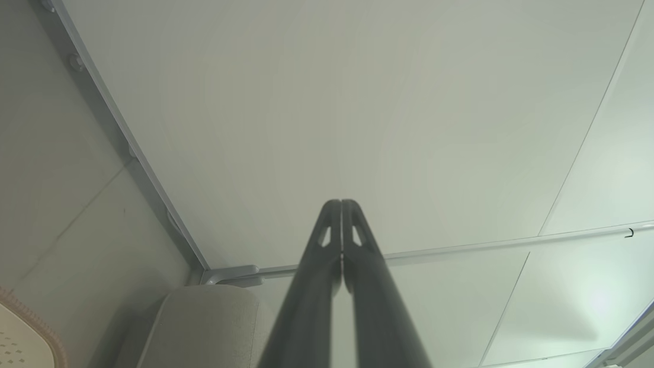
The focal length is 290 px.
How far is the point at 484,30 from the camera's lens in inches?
20.14

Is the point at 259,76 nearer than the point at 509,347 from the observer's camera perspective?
Yes

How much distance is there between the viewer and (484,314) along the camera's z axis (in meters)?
1.15

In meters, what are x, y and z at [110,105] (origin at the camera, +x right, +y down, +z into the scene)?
(-0.460, -0.167, 0.623)

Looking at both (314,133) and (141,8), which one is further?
(314,133)

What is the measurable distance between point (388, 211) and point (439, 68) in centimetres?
40.8

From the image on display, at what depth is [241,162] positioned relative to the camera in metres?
0.72

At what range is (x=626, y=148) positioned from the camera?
660 millimetres

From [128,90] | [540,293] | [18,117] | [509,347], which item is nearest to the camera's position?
[18,117]

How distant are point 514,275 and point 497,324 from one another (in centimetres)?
34.1

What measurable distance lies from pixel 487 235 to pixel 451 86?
526 mm

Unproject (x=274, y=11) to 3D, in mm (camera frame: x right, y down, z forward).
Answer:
(-94, -307, 504)

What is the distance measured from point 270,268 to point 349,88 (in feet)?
2.20

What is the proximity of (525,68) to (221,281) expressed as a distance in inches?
41.16

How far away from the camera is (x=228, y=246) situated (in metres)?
0.93

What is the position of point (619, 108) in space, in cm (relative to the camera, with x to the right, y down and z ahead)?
(67.0, -17.0, 59.6)

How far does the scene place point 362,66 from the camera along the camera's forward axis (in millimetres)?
565

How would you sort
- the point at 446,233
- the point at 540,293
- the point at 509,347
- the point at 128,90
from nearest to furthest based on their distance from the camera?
the point at 128,90
the point at 446,233
the point at 540,293
the point at 509,347

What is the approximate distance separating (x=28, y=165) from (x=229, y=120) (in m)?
0.34

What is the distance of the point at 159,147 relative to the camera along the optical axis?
69.5 centimetres

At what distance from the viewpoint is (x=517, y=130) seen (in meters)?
0.65

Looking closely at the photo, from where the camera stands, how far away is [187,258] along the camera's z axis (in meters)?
0.98

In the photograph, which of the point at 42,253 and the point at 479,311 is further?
the point at 479,311
